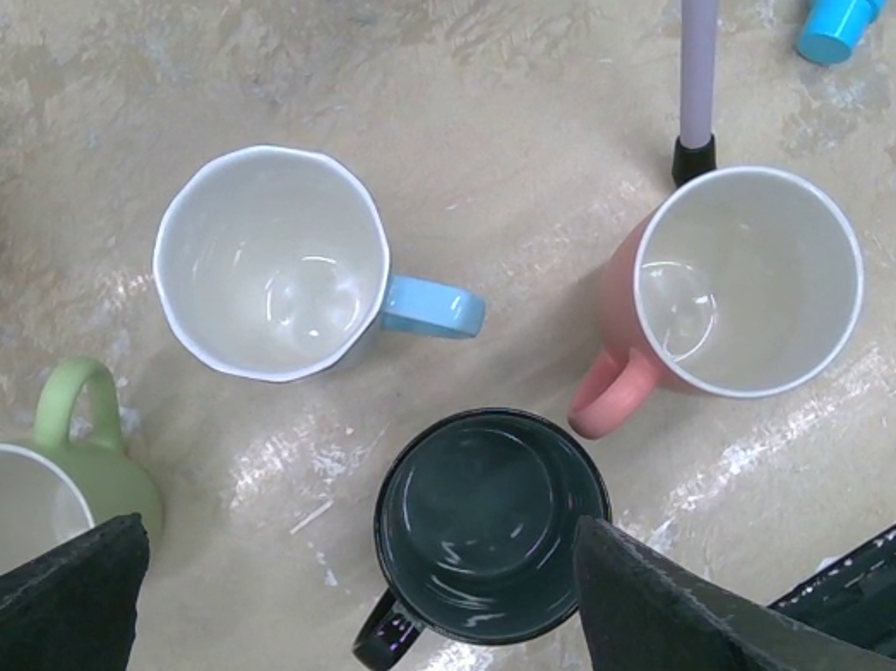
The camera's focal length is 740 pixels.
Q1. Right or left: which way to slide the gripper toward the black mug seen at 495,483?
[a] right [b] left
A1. a

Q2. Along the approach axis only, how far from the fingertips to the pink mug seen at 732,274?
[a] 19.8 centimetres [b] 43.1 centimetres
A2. a

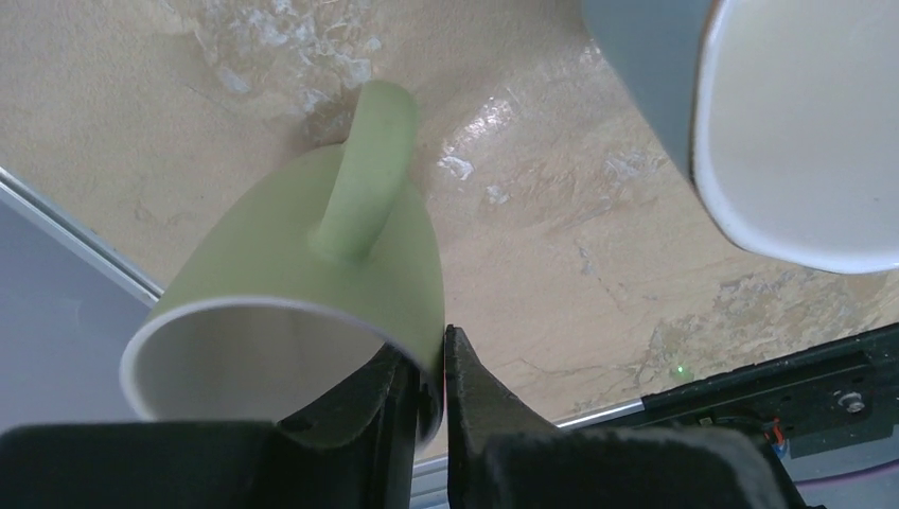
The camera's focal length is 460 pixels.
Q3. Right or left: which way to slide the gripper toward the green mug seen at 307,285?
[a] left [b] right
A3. a

